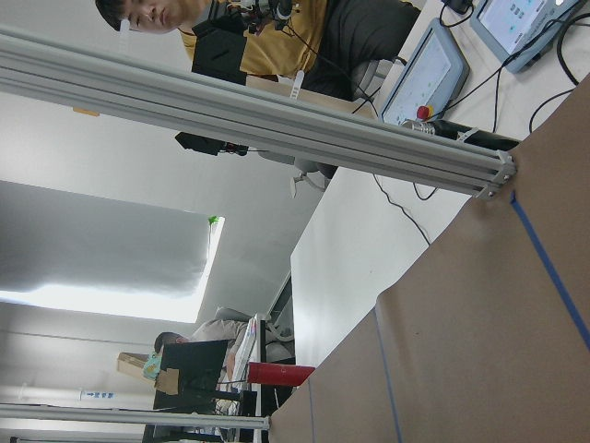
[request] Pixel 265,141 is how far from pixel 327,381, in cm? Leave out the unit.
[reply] 79.8
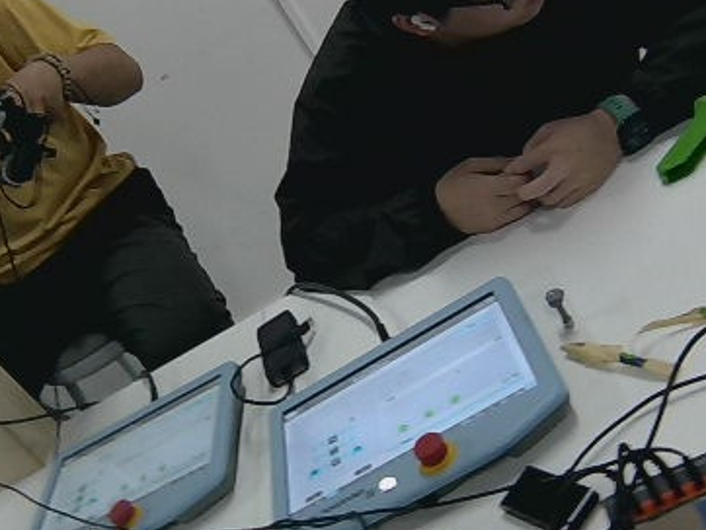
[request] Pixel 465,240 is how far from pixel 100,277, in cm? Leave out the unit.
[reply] 68.6
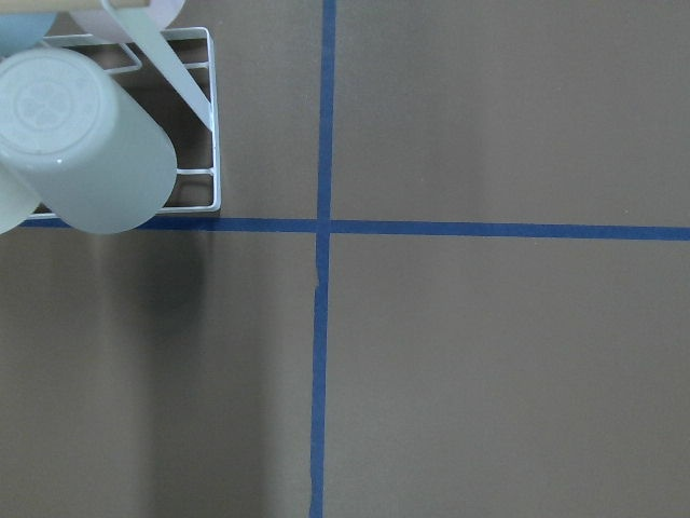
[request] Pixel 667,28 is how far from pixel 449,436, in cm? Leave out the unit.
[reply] 34.8
